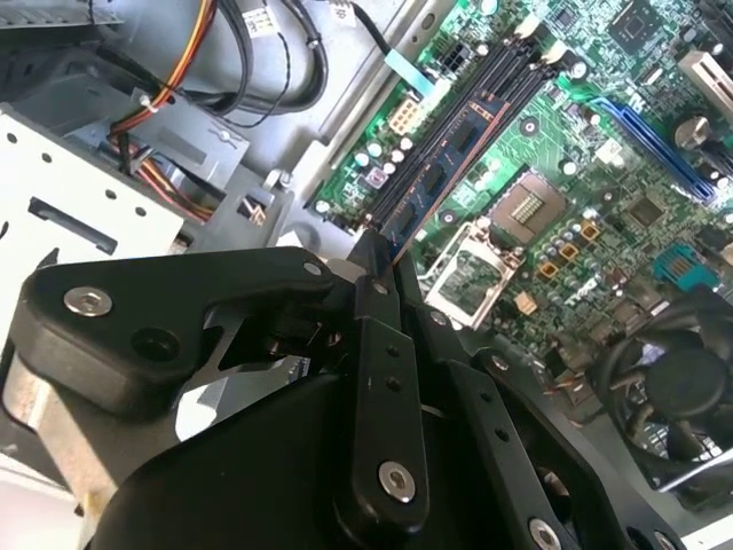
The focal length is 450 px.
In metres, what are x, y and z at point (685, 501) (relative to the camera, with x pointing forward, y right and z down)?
(0.238, 0.170, 0.120)

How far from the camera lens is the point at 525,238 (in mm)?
311

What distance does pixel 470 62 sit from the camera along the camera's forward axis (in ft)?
0.839

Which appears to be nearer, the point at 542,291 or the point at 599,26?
the point at 599,26

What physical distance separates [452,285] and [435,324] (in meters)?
0.220

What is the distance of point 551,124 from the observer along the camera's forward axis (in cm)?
27.6

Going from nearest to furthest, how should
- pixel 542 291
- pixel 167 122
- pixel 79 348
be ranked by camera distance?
1. pixel 79 348
2. pixel 167 122
3. pixel 542 291

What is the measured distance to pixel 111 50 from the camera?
0.739ft

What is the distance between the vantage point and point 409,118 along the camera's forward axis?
0.869 feet

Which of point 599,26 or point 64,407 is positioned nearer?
point 64,407

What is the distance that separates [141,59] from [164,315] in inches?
10.03

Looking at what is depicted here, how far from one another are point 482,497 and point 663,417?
24.2cm

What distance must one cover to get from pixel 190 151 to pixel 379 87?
117 millimetres

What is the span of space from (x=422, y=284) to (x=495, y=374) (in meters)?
0.208

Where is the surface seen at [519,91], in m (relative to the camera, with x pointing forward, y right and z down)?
(0.260, 0.089, -0.106)

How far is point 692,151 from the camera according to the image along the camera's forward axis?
0.282m

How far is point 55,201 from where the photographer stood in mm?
145

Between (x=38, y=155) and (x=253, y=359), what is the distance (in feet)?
0.327

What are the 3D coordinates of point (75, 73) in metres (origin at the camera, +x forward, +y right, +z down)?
(0.218, -0.142, -0.098)

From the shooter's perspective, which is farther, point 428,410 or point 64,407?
point 428,410

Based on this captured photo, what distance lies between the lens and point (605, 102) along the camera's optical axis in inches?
10.08

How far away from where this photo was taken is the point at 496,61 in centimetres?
25.2

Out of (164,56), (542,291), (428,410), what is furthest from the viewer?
(542,291)
